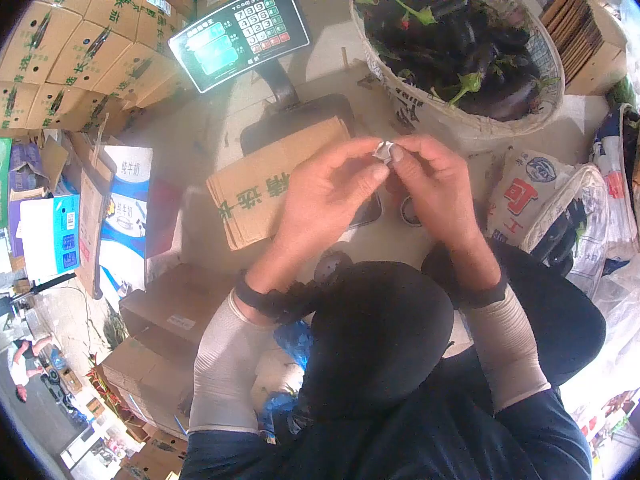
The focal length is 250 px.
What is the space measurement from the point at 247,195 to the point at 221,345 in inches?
9.98

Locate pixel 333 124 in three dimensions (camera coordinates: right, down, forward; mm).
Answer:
(20, -186, 365)

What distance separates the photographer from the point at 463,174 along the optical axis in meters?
0.199

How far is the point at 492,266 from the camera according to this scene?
0.737ft

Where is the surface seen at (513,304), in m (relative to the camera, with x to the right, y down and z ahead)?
(0.245, 0.088, 0.236)

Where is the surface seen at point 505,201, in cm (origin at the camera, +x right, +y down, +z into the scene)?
(47.3, -9.2, 49.4)

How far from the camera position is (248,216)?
1.379ft

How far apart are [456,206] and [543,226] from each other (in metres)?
0.458

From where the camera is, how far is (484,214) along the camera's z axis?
23.73 inches

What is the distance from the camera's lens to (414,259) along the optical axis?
2.259ft

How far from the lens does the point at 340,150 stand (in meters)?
0.217

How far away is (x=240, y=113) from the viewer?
0.662 metres

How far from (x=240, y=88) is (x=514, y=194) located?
2.808 ft

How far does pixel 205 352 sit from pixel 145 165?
461mm

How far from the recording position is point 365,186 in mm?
216

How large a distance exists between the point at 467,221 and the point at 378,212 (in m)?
0.382

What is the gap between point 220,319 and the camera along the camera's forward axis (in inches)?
10.89

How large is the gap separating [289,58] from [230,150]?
348mm
